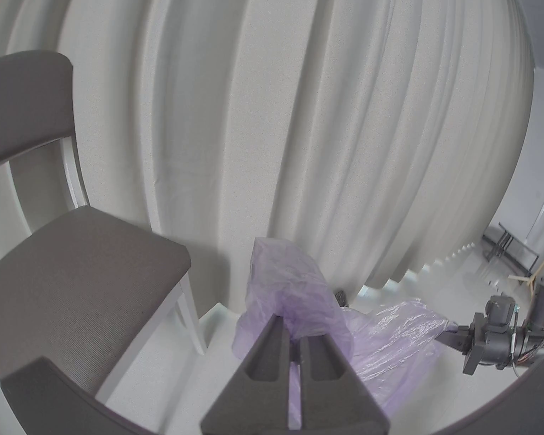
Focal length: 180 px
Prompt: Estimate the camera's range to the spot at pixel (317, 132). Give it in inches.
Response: Approximately 16.0 in.

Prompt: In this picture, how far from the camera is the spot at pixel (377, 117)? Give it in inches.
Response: 13.9 in.

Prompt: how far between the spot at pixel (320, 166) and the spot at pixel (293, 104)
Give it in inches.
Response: Approximately 6.5 in.

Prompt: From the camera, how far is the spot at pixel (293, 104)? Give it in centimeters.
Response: Depth: 29.9 cm.

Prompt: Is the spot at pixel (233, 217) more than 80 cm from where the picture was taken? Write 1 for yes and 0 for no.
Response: 0

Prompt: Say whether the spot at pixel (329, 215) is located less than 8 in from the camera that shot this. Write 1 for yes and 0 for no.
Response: 0

